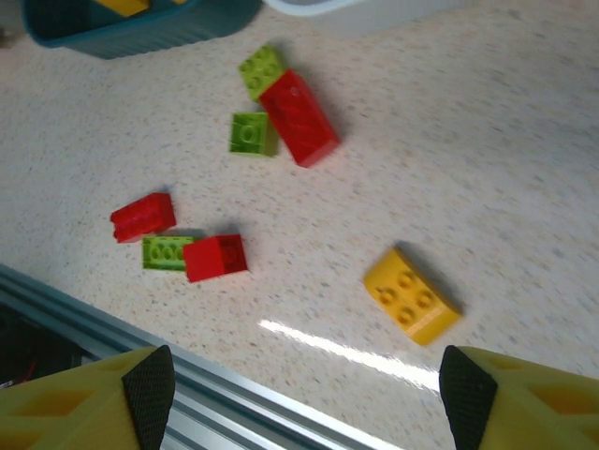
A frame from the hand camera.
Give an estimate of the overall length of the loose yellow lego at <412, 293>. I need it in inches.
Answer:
It's 2.3 in long.
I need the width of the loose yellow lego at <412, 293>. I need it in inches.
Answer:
It measures about 1.3 in.
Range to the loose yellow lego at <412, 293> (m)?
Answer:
It's roughly 0.227 m from the lens.
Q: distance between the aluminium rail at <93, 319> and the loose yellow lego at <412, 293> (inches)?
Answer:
Estimated: 14.0 in.
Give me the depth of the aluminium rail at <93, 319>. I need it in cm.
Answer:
That's 40.6 cm.
